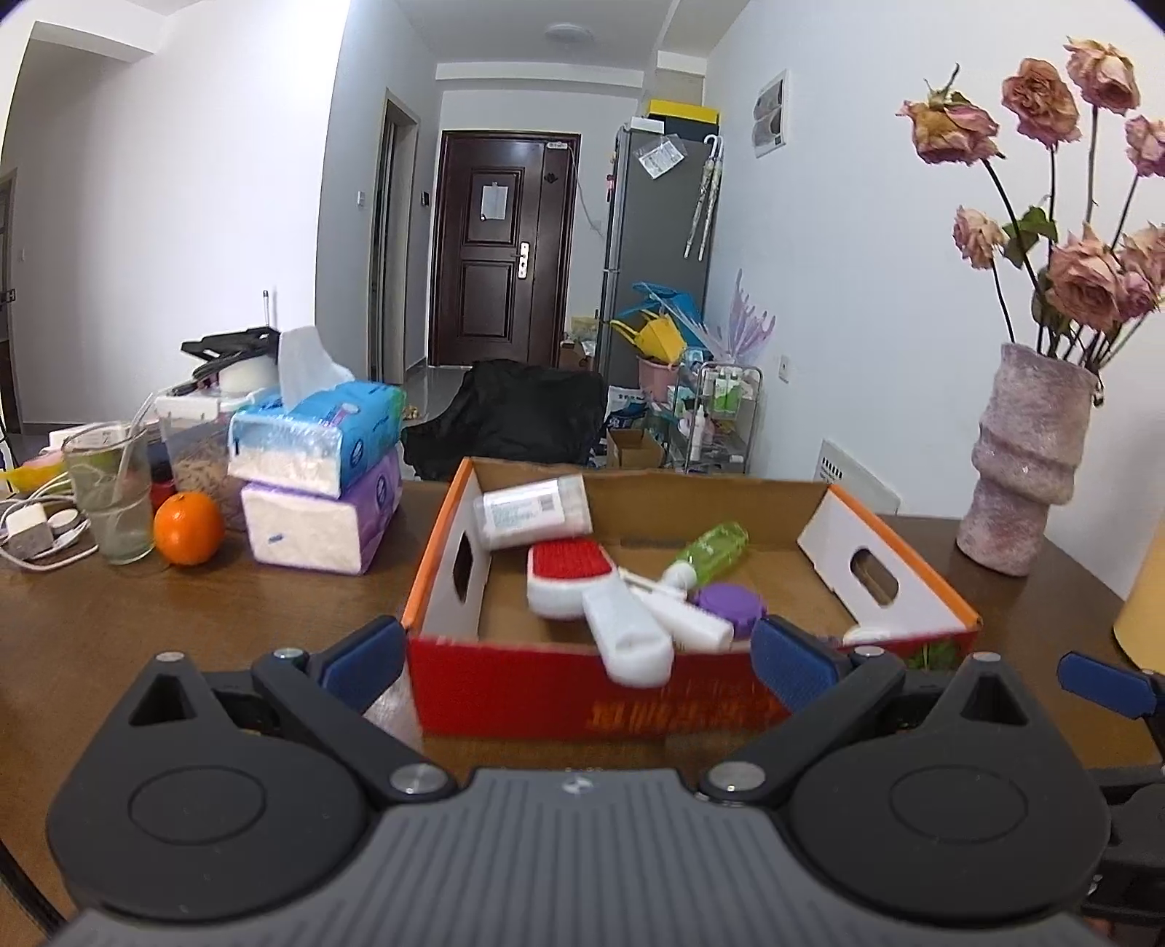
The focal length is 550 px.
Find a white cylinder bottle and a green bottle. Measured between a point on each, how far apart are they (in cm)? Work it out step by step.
White cylinder bottle: at (532, 511), depth ≈ 38.7 cm
Green bottle: at (711, 554), depth ≈ 40.5 cm
Difference across the image ≈ 13.8 cm
Depth difference = 40.5 - 38.7 = 1.8 cm
Distance = sqrt(difference across the image^2 + depth difference^2) = sqrt(13.8^2 + 1.8^2) = 13.9 cm
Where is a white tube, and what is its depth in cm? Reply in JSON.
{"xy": [685, 620], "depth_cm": 32.8}
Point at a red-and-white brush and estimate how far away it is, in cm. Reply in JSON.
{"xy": [576, 583], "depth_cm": 29.4}
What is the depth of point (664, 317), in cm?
251.0
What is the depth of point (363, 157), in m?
2.50
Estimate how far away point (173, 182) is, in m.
1.93
